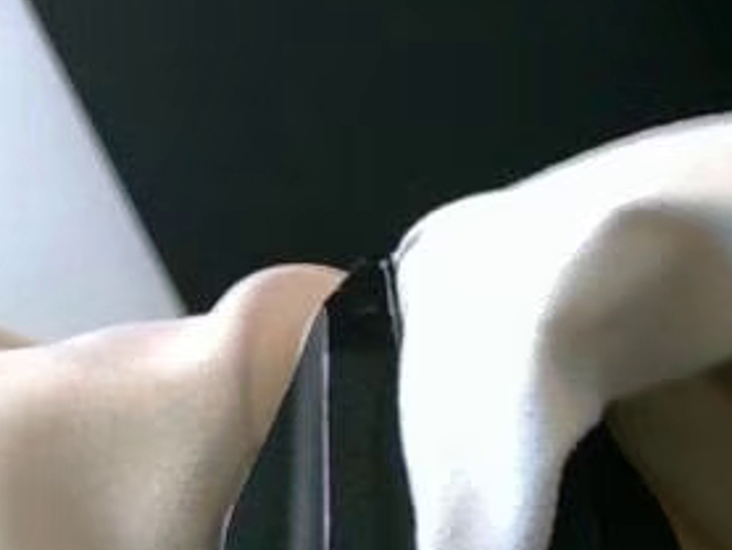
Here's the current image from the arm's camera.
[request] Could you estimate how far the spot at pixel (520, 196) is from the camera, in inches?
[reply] 3.2 in
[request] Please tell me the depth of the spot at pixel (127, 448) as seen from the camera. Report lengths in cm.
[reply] 8.9 cm
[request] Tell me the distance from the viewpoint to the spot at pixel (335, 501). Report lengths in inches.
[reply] 2.7 in
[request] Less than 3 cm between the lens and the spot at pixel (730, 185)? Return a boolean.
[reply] false
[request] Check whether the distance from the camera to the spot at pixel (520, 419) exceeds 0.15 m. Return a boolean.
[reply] false
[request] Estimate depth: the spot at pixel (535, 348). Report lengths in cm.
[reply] 6.7 cm
